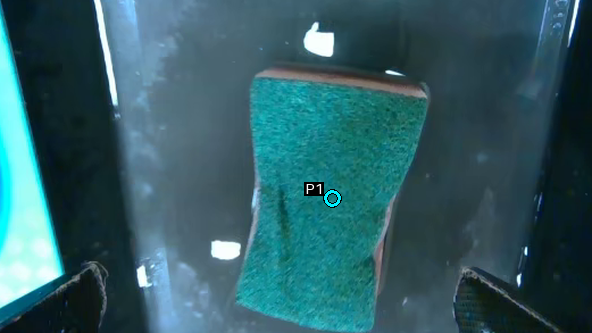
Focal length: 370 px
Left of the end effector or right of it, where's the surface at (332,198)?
right
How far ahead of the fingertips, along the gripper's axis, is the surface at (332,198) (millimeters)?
34 mm
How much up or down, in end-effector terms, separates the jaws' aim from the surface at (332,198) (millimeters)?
up by 6 mm
